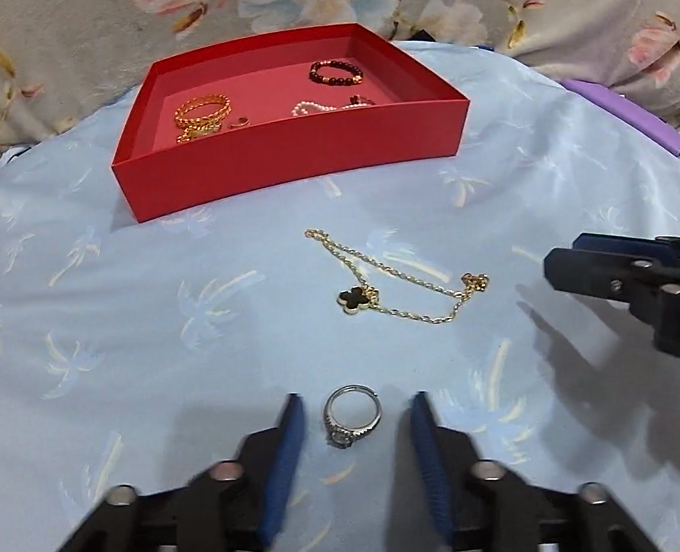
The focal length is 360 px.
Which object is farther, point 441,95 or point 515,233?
point 441,95

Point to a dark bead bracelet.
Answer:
(334, 72)

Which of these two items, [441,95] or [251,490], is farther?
[441,95]

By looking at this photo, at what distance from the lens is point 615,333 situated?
0.141 metres

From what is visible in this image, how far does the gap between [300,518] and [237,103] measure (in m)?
0.346

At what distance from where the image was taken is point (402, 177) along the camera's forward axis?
238 mm

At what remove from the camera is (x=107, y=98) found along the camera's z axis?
1.354ft

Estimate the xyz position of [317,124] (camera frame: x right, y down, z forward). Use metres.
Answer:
(-0.014, -0.093, 0.209)

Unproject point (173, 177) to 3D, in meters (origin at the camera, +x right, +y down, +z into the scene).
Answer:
(-0.102, -0.062, 0.202)

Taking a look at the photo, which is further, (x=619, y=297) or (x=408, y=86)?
(x=408, y=86)

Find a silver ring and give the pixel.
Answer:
(352, 419)

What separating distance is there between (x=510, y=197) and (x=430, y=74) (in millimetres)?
127

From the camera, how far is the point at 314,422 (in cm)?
12.2

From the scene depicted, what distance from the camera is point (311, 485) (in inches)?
4.13

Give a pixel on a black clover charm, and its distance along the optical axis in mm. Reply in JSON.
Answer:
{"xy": [356, 297], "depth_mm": 161}

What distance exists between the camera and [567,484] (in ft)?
0.312

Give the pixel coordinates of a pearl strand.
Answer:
(312, 106)

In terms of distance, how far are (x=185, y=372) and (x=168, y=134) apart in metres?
0.250

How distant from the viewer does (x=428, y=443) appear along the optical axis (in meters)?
0.089

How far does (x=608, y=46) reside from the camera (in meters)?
0.436

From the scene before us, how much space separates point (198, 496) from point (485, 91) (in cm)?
44.1

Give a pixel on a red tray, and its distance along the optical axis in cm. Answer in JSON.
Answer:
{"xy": [290, 154], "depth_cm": 22.0}
